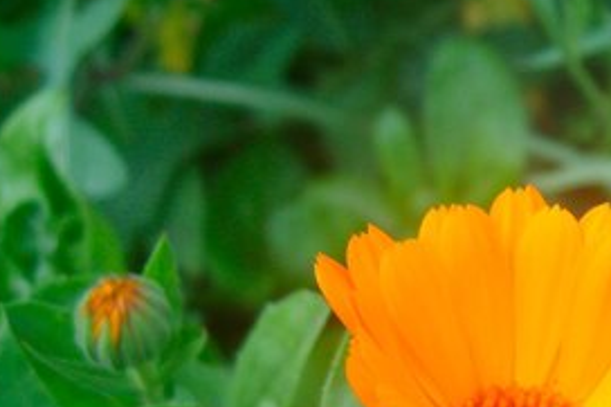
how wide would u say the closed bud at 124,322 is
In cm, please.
1.2 centimeters
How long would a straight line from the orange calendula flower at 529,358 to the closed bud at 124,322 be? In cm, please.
4.9 centimeters
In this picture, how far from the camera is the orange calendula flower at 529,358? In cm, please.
30.5 centimeters
